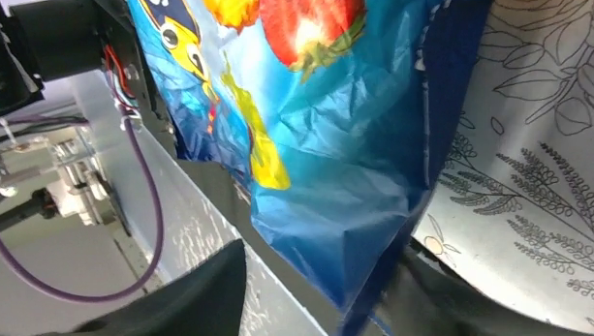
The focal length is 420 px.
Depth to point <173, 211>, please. I'd say 18.4 inches.
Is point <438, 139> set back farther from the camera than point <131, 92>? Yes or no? no
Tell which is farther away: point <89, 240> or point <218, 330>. Point <89, 240>, by depth.
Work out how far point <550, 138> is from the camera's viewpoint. Somewhere near 4.2 inches.
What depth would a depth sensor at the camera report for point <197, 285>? Maybe 3.9 inches.
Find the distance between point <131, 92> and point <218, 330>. The distance is about 12.9 inches.
